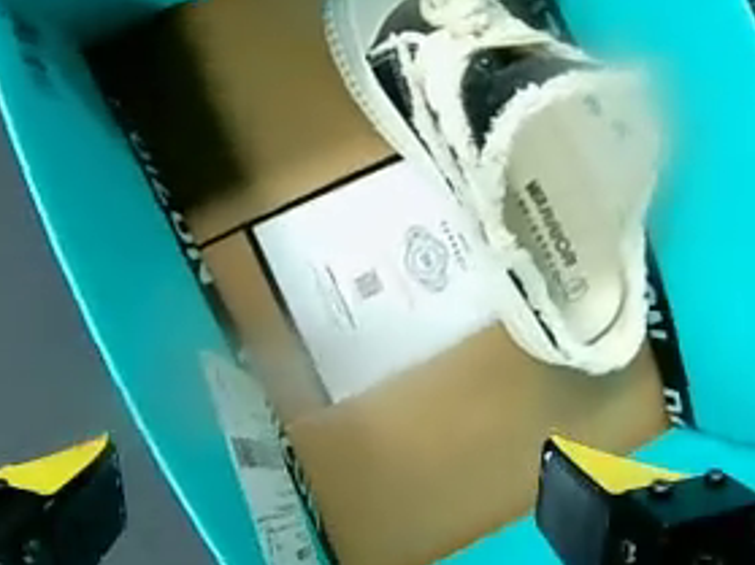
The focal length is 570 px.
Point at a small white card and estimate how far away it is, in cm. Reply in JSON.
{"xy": [377, 258], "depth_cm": 33.1}
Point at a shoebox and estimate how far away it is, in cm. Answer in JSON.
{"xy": [366, 520], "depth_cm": 32.9}
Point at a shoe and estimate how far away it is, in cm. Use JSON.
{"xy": [539, 136], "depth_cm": 29.2}
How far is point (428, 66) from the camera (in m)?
0.252
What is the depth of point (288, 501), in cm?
25.9
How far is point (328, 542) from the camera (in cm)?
32.1
